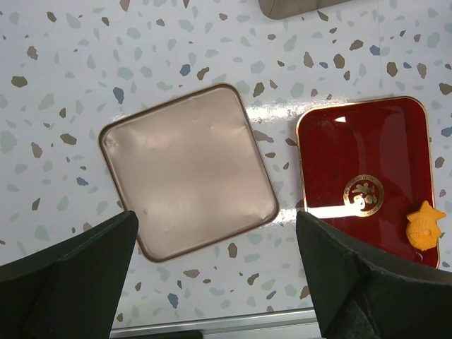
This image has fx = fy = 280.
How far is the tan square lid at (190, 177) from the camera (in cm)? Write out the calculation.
Physical size ≈ 18.8 cm
Opposite edges: (163, 103), (214, 242)
Size in pixels = sqrt((214 - 163)^2 + (242 - 103)^2) = 148 px
Depth = focal length * physical size / size in pixels = 280 * 18.8 / 148 = 35.6 cm
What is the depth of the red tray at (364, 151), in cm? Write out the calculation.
Physical size ≈ 16.2 cm
Opposite edges: (304, 194), (431, 180)
Size in pixels = sqrt((431 - 304)^2 + (194 - 180)^2) = 128 px
Depth = focal length * physical size / size in pixels = 280 * 16.2 / 128 = 35.4 cm
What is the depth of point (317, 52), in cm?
34.9
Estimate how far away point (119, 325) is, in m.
0.36
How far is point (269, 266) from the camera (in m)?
0.36
